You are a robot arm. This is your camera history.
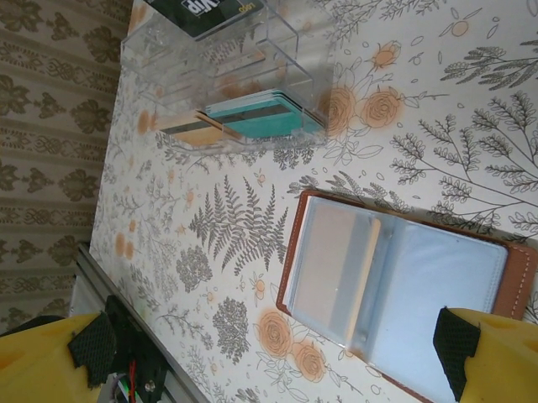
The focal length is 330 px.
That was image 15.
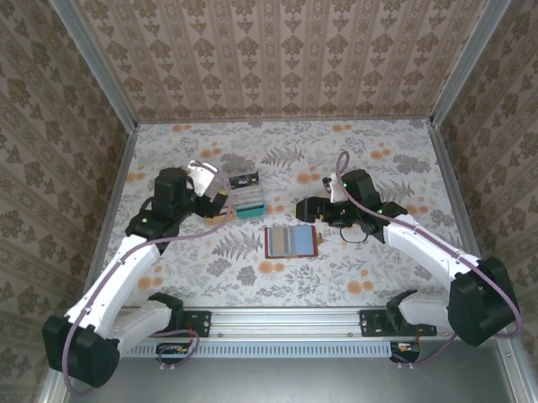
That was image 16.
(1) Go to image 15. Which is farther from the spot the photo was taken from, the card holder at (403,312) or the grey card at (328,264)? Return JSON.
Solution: {"value": "grey card"}
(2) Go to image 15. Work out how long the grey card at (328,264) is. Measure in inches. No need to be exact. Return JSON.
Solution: {"value_in": 4}
